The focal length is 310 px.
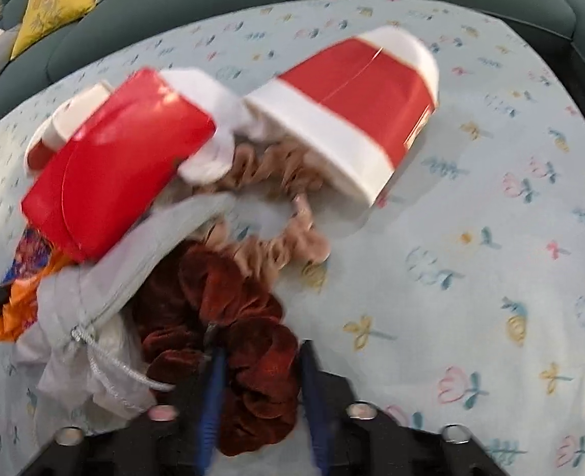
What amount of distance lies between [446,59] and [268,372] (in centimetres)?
23.9

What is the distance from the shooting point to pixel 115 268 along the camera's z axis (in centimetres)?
10.6

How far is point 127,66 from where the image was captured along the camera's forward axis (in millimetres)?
275

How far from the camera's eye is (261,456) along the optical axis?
107 mm

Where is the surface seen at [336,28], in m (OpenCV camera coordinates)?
(0.041, -0.180, 0.227)

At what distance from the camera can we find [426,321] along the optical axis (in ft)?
0.40

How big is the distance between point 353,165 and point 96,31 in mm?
866

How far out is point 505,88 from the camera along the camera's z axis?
0.565ft

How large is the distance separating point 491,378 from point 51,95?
0.52 m

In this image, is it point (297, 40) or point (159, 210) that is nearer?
point (159, 210)

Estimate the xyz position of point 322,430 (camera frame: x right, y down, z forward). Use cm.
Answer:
(0.9, 4.9, 7.1)

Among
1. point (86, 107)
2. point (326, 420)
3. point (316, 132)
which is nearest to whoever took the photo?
point (326, 420)

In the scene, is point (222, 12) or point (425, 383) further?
point (222, 12)

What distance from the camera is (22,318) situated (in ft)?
0.44

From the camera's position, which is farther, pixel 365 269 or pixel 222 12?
pixel 222 12

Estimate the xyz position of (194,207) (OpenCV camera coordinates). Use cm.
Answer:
(-3.6, -1.2, 11.2)

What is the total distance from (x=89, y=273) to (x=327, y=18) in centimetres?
27.7

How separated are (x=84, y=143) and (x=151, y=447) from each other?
0.396 feet

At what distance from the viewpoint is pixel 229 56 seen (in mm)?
232

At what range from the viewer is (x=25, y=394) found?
0.13 meters

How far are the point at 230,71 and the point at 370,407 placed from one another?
0.24 m

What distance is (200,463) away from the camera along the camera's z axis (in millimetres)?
57

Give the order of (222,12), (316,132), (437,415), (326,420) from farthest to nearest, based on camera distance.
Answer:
(222,12) > (316,132) > (437,415) > (326,420)
